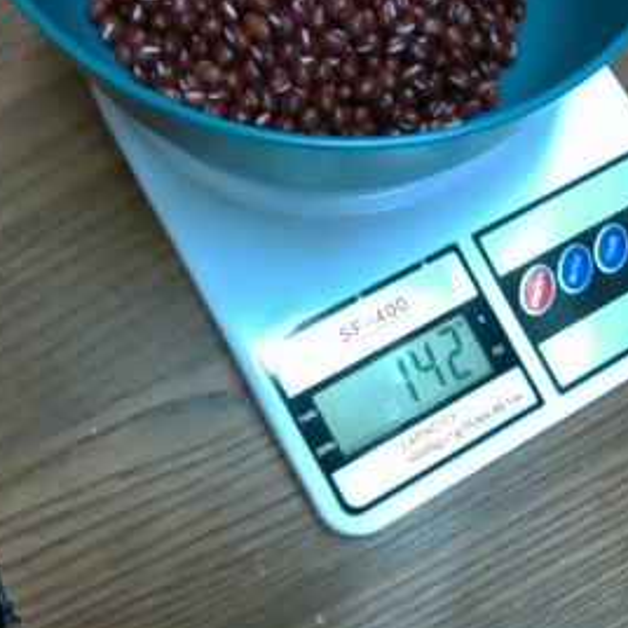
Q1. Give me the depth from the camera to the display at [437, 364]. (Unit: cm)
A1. Approx. 22.5 cm.

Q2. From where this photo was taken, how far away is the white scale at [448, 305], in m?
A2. Approx. 0.228 m.

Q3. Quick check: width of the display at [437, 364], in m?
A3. Approx. 0.021 m.

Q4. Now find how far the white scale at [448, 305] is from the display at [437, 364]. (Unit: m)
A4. Approx. 0.018 m.

